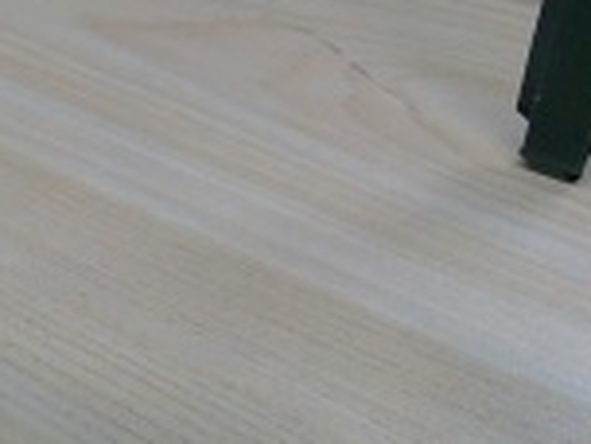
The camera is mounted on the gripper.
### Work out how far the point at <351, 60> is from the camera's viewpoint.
about 127 millimeters

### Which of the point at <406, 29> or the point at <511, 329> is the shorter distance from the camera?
the point at <511, 329>

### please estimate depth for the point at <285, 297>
about 95 millimeters

